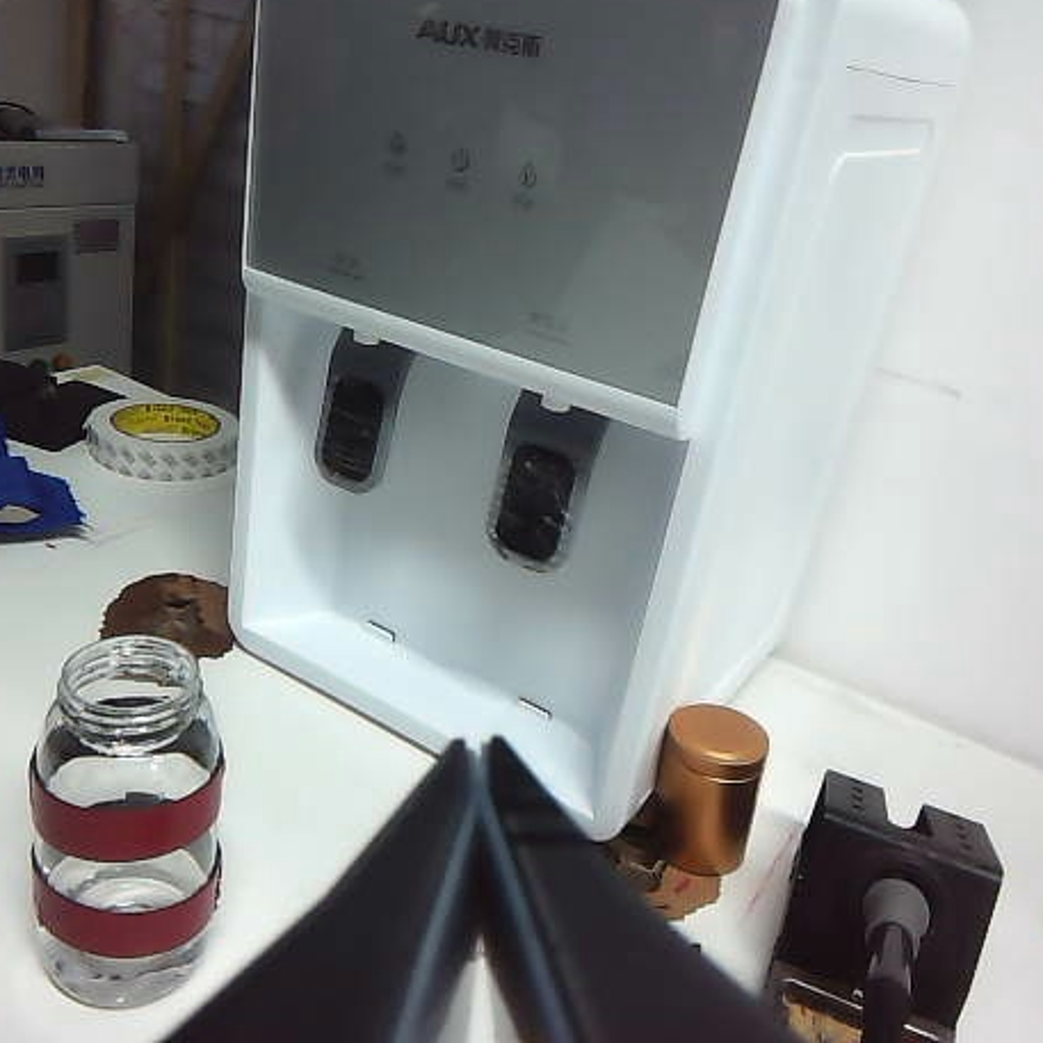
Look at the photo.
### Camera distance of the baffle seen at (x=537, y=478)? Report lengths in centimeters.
44.6cm

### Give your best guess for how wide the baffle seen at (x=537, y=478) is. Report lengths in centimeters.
3.1cm

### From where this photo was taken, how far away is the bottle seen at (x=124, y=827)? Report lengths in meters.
0.339m

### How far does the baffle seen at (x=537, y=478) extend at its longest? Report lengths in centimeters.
5.1cm

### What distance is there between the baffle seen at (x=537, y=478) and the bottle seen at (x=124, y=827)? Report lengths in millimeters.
212mm

